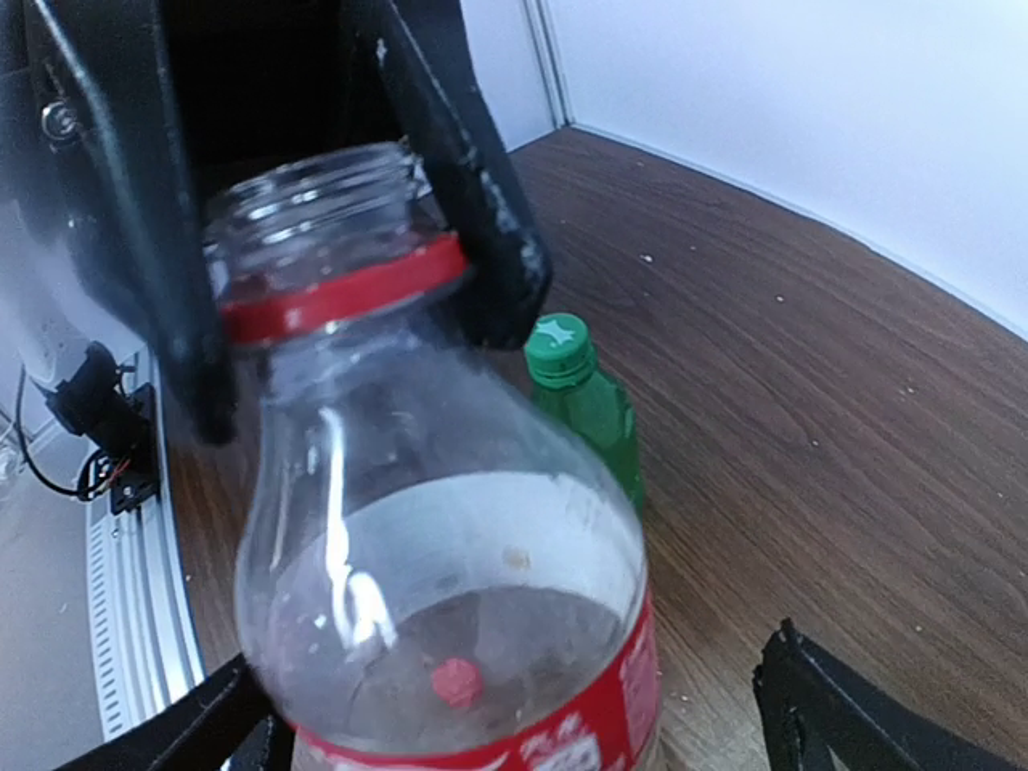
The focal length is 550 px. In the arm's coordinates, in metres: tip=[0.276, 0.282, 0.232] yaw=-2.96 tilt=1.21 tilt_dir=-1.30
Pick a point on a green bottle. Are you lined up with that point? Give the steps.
Green bottle: at (572, 389)
Going straight down, the gripper lands at: (530, 674)
Offset right in the image ≈ 0.004 m
Offset up in the image ≈ 0.146 m
Image right, in the arm's axes = (cos(yaw), sin(yaw)) = (cos(-2.96), sin(-2.96)) = (-0.984, -0.181)
Image up, in the arm's axes = (-sin(yaw), cos(yaw)) = (0.181, -0.984)
Move = offset right × image right + offset up × image up = 0.004 × (-0.984, -0.181) + 0.146 × (0.181, -0.984) = (0.022, -0.144) m
Target = tip + move = (0.276, 0.282) + (0.022, -0.144) = (0.298, 0.138) m
Distance to move = √(0.022² + (-0.144)²) = 0.146 m
Lined up (within 0.02 m)? 0.146 ≥ 0.02, so no
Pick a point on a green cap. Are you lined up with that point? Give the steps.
Green cap: at (558, 352)
Going straight down, the gripper lands at: (530, 674)
Offset right in the image ≈ 0.002 m
Offset up in the image ≈ 0.147 m
Image right, in the arm's axes = (cos(yaw), sin(yaw)) = (cos(-2.96), sin(-2.96)) = (-0.984, -0.181)
Image up, in the arm's axes = (-sin(yaw), cos(yaw)) = (0.181, -0.984)
Move = offset right × image right + offset up × image up = 0.002 × (-0.984, -0.181) + 0.147 × (0.181, -0.984) = (0.025, -0.145) m
Target = tip + move = (0.276, 0.282) + (0.025, -0.145) = (0.301, 0.137) m
Distance to move = √(0.025² + (-0.145)²) = 0.147 m
Lined up (within 0.02 m)? 0.147 ≥ 0.02, so no
